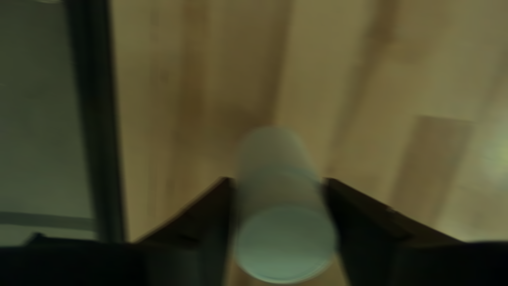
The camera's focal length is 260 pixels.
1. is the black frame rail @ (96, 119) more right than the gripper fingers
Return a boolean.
False
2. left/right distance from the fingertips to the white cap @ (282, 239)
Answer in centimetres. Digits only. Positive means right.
-0.3
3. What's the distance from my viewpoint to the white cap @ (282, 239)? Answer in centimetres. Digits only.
7.8
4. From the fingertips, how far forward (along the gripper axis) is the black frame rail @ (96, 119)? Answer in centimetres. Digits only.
5.3
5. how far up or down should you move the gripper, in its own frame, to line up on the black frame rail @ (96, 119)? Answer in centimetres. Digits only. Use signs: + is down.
-1.5
